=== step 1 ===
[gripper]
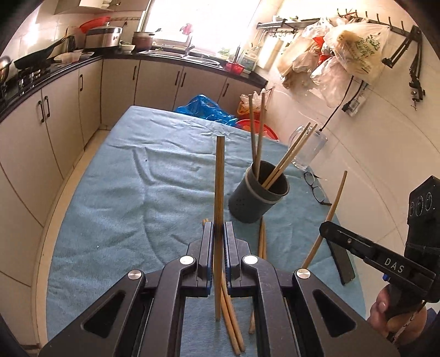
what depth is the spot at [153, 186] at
about 300 millimeters

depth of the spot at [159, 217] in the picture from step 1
about 265 millimeters

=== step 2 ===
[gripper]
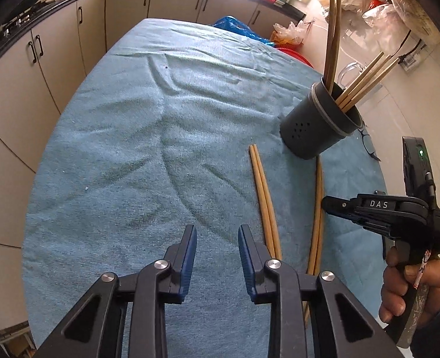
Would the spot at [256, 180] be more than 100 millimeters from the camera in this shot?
yes

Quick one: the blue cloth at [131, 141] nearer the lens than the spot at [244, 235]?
no

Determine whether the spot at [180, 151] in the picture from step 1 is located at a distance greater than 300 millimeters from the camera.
yes

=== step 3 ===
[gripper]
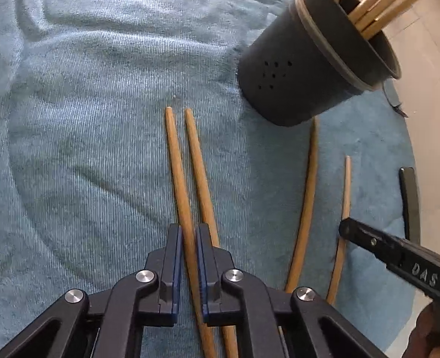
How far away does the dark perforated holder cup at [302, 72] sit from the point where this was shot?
about 118 millimeters

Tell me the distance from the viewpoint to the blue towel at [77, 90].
about 113 millimeters

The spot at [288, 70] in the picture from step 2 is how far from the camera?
about 354 millimeters

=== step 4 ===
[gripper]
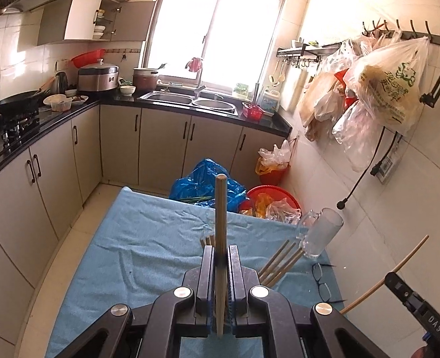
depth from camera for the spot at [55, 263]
about 903 millimeters

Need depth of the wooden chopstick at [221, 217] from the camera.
about 120 millimeters

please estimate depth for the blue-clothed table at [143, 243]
about 466 millimeters

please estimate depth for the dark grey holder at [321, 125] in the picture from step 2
about 182 millimeters

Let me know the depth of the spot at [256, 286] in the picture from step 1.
about 62 millimeters

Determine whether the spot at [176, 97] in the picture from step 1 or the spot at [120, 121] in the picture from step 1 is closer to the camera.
the spot at [120, 121] in the picture from step 1

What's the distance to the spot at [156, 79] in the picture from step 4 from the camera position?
about 1585 millimeters

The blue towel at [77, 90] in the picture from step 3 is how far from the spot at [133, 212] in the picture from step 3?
about 83 millimeters

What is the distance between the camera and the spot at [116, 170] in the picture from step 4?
about 1579 millimeters

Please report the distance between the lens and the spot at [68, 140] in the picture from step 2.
about 141 millimeters

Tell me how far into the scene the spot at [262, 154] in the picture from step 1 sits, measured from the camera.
about 526 millimeters

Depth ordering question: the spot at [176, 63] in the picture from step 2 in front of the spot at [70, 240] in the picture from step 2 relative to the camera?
no

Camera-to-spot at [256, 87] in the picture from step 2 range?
about 275 millimeters

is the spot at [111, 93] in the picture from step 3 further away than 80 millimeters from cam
yes

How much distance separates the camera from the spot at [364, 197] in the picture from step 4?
about 611 millimeters

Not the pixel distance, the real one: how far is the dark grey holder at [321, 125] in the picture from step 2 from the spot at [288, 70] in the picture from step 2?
about 266 millimeters

